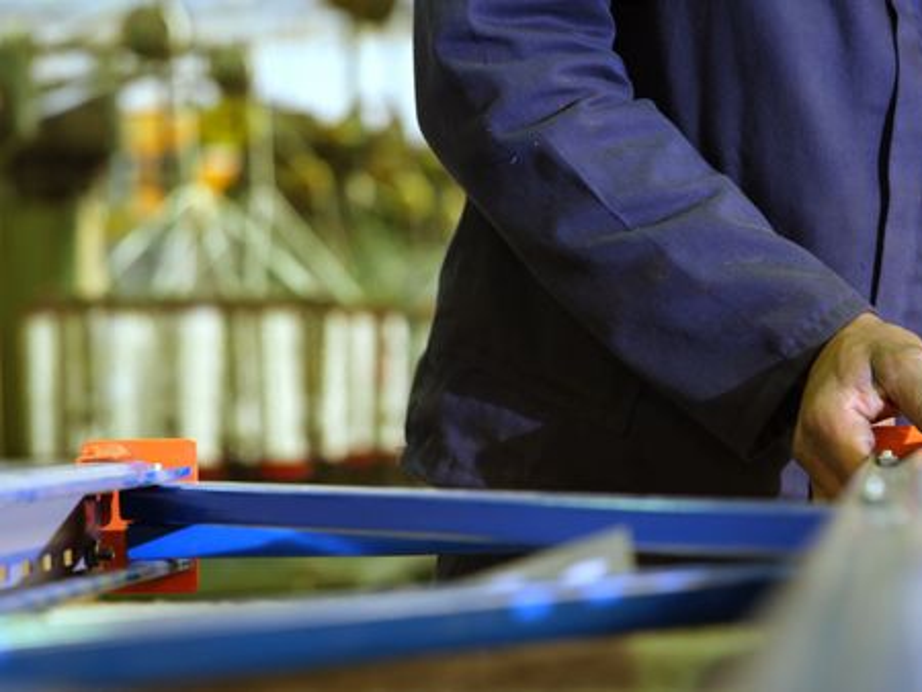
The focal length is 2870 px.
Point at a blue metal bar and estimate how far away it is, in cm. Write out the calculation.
Position in the image: (488, 514)
Endpoints: (119, 496), (814, 527)
Span in pixels = sqrt((814 - 119)^2 + (527 - 496)^2) = 696 px
Physical span: about 41.0 cm
Depth = focal length * physical span / span in pixels = 2870 * 41.0 / 696 = 169.1 cm
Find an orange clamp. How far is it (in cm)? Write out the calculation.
Position in the image: (119, 527)
Endpoints: (136, 441), (156, 592)
Span in pixels = sqrt((156 - 136)^2 + (592 - 441)^2) = 152 px
Physical span: about 11.0 cm
Depth = focal length * physical span / span in pixels = 2870 * 11.0 / 152 = 207.7 cm
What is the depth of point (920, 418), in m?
1.984
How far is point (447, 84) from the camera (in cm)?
232.0
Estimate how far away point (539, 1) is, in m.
2.330
